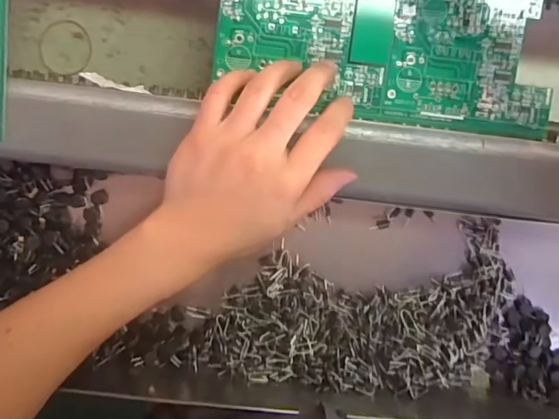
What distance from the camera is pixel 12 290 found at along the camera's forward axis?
353mm

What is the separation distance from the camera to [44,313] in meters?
0.28

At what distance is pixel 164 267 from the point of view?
0.29 meters

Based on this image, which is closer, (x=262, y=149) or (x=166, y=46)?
(x=262, y=149)

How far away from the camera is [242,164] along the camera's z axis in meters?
0.27

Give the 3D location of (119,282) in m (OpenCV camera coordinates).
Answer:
(-0.096, 0.043, 0.292)

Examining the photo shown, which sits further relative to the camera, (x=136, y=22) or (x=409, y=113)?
(x=136, y=22)

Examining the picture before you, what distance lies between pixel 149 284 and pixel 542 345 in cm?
30.7

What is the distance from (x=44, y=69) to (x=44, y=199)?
12.1 cm

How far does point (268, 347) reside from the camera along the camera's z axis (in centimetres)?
37.7

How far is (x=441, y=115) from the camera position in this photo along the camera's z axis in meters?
0.32

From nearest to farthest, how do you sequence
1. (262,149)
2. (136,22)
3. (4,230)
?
(262,149), (4,230), (136,22)

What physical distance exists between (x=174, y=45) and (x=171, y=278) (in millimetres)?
204

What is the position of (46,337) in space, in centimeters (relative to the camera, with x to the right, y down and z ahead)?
(-13.7, 7.5, 28.8)

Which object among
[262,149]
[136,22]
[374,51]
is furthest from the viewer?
[136,22]

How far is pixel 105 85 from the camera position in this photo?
29.9 cm

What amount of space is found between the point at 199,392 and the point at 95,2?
1.065ft

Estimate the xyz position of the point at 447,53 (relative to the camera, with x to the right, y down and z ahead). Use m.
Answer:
(0.108, -0.101, 0.312)

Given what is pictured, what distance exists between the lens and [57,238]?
0.35m

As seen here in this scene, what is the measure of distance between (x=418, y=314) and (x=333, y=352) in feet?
0.23

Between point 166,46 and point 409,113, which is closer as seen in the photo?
point 409,113

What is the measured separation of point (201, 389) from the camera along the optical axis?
39.6 cm

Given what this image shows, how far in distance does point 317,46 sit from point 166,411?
34.7 centimetres
